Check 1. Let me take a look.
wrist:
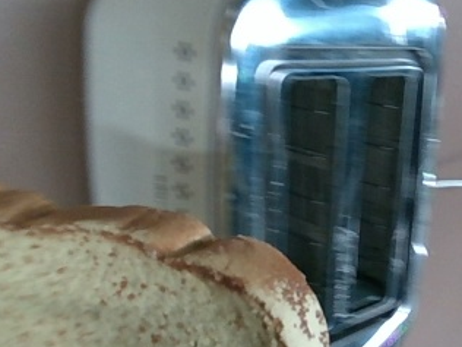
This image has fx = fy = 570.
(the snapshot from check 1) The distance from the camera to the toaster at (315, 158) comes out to 30.0 centimetres.
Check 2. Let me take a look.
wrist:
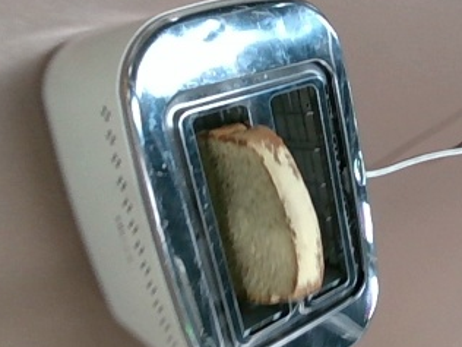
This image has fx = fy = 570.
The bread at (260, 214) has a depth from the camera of 31.7 centimetres.
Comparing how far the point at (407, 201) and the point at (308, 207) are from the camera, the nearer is the point at (308, 207).
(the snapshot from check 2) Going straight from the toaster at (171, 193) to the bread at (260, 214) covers 5.0 centimetres.
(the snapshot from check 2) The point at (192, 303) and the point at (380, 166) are 37.9 centimetres apart.
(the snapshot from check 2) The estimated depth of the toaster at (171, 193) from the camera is 31.2 centimetres.
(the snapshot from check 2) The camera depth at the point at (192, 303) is 32.6 centimetres.
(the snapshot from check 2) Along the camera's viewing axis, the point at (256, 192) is 31.3 centimetres out.
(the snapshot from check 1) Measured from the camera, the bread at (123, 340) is 17.2 centimetres away.
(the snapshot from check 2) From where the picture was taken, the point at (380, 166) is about 64.0 centimetres away.
